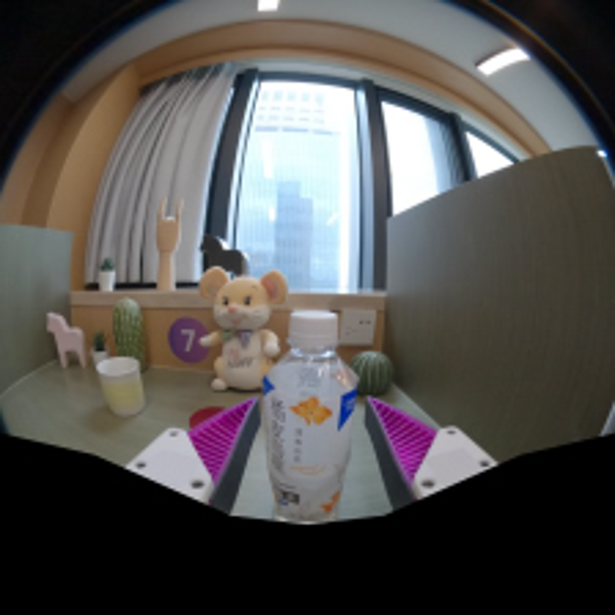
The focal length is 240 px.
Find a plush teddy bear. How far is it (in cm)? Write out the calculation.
Location: (242, 306)
Endpoints: (239, 389), (244, 279)
Span in the image = √((244 − 239)² + (389 − 279)²) = 110 px
True span ≈ 22.6 cm
Distance from the camera = focal length × true span / span in the image = 240 × 22.6 / 110 = 49.3 cm
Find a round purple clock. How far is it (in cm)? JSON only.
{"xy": [185, 333], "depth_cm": 54.2}
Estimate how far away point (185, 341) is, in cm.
54.4
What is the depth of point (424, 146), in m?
1.20
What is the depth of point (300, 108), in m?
1.08
